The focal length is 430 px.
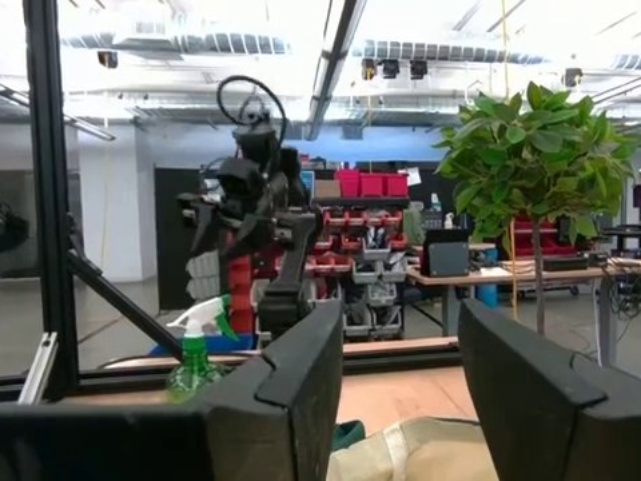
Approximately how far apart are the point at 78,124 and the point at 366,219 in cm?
419.4

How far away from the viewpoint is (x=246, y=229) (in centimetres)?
58.7

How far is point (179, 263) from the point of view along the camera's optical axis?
153.32 inches

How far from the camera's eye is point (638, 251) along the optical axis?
13.698 feet

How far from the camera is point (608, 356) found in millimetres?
2705

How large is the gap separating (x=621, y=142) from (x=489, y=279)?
1.937 meters

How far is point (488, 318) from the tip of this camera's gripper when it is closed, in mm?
24

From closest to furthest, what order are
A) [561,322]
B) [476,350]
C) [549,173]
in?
1. [476,350]
2. [549,173]
3. [561,322]

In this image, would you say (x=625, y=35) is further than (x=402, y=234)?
Yes

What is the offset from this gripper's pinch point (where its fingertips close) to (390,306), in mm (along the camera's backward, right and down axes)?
(-2265, 371, 347)

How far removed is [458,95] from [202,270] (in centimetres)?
353.0

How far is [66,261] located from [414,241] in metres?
2.131

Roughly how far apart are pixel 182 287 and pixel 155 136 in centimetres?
223.1

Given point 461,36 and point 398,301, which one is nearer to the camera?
point 398,301

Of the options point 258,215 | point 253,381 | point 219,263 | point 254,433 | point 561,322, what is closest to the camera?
point 254,433

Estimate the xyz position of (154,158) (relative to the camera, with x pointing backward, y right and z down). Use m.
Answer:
(-5.212, -1.916, -0.952)

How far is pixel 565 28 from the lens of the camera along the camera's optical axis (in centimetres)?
392.6

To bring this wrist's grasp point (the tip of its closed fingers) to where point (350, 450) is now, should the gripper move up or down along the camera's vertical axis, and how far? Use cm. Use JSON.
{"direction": "down", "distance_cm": 10.8}

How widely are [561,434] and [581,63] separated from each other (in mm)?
5302

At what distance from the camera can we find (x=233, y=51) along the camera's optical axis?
12.721 feet

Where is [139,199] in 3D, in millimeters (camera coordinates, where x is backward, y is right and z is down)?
(-5109, -2041, -461)

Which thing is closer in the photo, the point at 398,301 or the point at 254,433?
the point at 254,433

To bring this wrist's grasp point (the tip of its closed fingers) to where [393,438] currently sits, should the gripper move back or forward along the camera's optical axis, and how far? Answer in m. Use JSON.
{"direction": "forward", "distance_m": 0.167}

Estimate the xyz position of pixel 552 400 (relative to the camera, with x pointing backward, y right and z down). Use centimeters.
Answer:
(-6.1, 3.4, 2.4)

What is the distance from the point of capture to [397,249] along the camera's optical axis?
2356 mm

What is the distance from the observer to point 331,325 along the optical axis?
8.9cm

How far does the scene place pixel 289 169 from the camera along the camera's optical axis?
2.305 feet
